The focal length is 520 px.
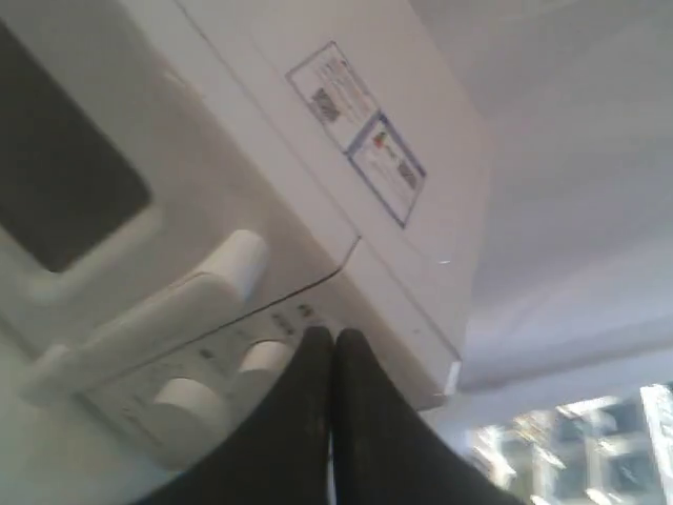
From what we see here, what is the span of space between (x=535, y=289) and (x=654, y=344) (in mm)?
187

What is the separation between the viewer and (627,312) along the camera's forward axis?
0.699 metres

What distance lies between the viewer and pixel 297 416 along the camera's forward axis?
0.080m

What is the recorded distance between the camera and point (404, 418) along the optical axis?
0.265ft

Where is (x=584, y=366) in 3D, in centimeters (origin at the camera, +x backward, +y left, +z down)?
(-76.9, -36.5, 19.8)

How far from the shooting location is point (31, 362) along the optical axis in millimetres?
320

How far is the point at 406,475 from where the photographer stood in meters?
0.065

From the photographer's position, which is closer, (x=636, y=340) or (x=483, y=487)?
(x=483, y=487)

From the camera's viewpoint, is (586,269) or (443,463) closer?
(443,463)

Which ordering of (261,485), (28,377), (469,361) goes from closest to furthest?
(261,485)
(28,377)
(469,361)

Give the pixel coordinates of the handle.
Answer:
(148,317)

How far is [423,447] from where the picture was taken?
0.238ft

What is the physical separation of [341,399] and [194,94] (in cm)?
15.1

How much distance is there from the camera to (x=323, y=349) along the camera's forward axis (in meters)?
0.104

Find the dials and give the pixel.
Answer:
(184,404)

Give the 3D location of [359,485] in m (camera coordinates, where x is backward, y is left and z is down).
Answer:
(-0.064, -0.003, 0.031)

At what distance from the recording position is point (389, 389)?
0.296ft

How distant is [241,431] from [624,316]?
29.51 inches

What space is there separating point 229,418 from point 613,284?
573mm
